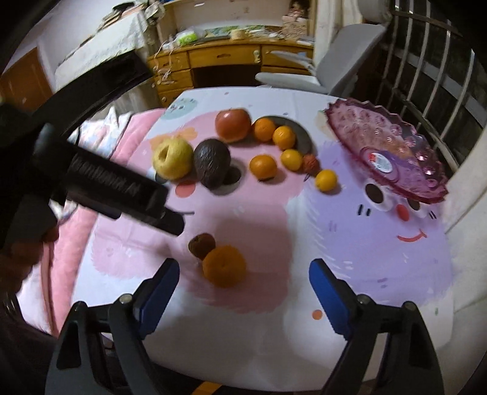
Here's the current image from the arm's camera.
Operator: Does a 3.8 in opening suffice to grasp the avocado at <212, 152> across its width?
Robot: Yes
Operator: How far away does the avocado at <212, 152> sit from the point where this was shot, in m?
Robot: 0.249 m
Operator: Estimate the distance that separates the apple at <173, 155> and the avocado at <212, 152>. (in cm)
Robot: 5.8 cm
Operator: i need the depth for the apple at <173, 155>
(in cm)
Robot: 24.9 cm
